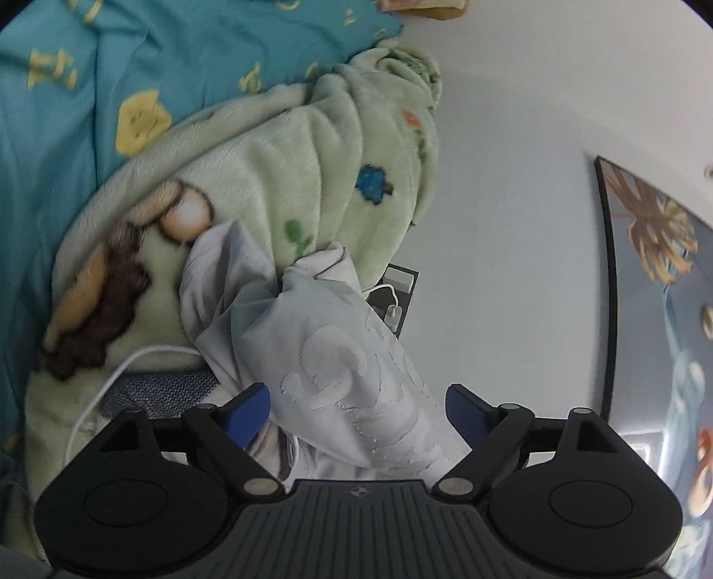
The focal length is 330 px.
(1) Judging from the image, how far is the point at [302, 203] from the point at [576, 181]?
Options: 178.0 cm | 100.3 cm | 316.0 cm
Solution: 100.3 cm
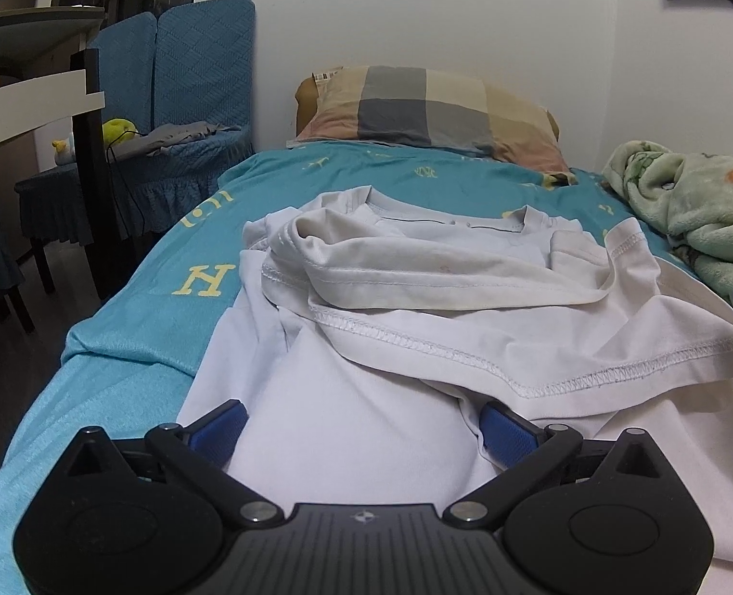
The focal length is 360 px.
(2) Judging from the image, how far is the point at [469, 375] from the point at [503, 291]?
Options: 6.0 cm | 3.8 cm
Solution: 6.0 cm
